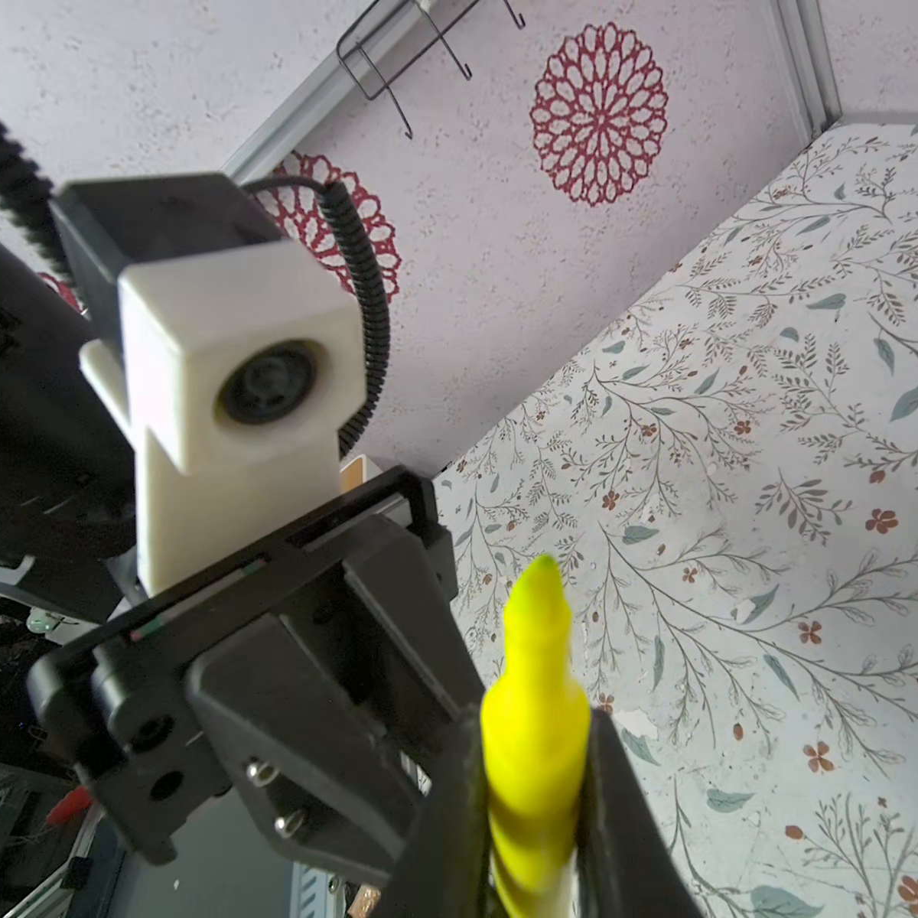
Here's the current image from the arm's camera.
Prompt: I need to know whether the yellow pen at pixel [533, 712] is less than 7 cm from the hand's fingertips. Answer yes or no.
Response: Yes.

